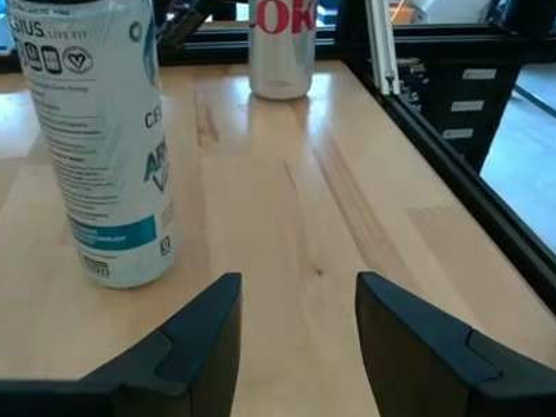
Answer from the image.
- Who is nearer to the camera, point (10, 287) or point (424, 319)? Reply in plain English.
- In this photo, of point (10, 287) and point (424, 319), the one closer to the camera is point (424, 319).
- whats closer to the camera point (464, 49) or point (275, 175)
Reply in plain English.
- Of point (275, 175) and point (464, 49), the one nearer the lens is point (275, 175).
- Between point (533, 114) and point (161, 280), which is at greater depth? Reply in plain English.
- From the camera's viewpoint, the farther of point (533, 114) and point (161, 280) is point (533, 114).
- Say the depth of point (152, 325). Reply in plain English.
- The z-distance from the camera to point (152, 325) is 23.6 cm.
